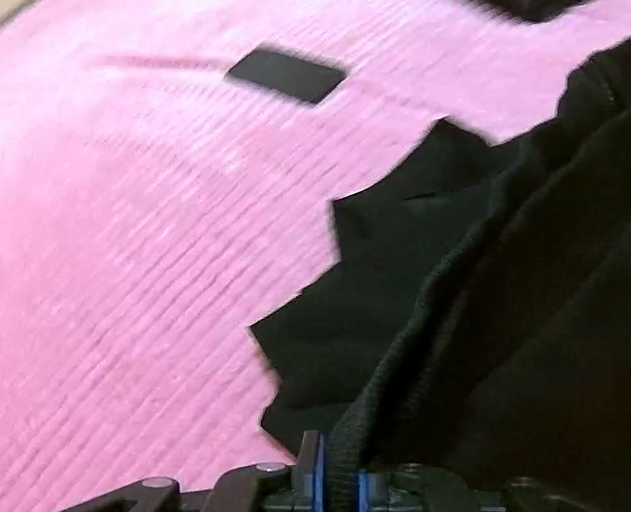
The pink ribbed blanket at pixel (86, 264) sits 53.3 cm from the camera.
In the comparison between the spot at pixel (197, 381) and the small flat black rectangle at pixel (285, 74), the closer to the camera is the spot at pixel (197, 381).
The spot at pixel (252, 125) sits 59.1 cm from the camera.
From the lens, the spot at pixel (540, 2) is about 59.7 cm away.
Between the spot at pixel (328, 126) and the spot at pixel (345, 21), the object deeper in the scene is the spot at pixel (345, 21).
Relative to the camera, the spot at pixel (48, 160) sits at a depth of 67.9 cm.
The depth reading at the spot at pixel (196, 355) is 43.3 cm.
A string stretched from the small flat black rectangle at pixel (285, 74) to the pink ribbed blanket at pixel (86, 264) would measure 33.0 cm.
